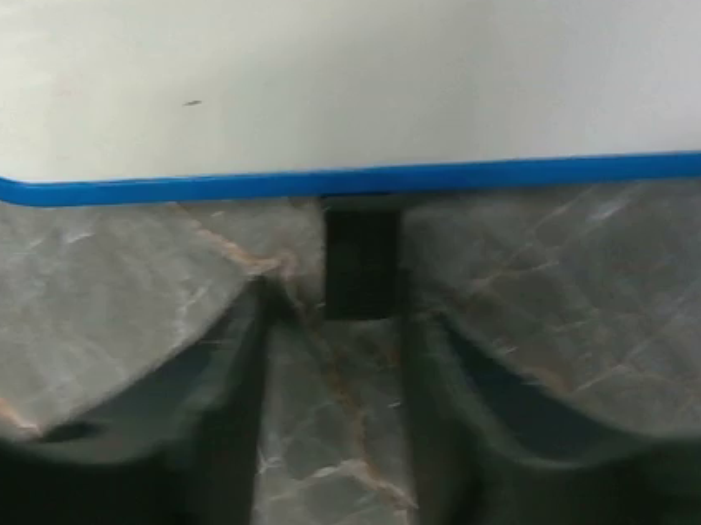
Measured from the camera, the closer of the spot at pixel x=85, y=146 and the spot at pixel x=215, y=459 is the spot at pixel x=215, y=459.
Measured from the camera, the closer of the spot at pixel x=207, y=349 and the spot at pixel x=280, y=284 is the spot at pixel x=207, y=349.
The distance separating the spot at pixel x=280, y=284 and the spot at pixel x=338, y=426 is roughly 34 millimeters.
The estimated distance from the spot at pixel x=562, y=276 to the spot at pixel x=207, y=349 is 83 millimeters.
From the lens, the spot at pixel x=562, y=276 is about 153 millimeters away.
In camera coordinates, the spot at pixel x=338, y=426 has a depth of 159 millimeters.
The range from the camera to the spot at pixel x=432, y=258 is 154 millimeters.
